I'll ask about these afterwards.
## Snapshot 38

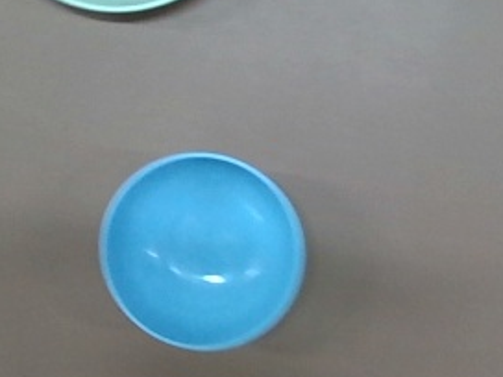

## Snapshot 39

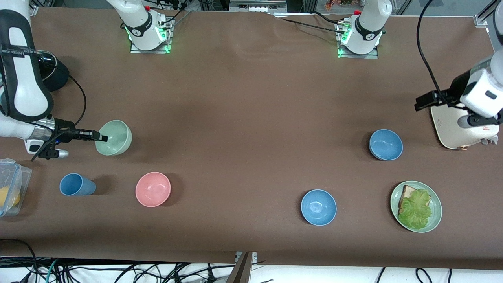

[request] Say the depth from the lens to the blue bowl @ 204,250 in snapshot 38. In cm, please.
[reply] 52.8 centimeters.
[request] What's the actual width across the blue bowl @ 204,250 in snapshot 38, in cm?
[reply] 13.9 centimeters.
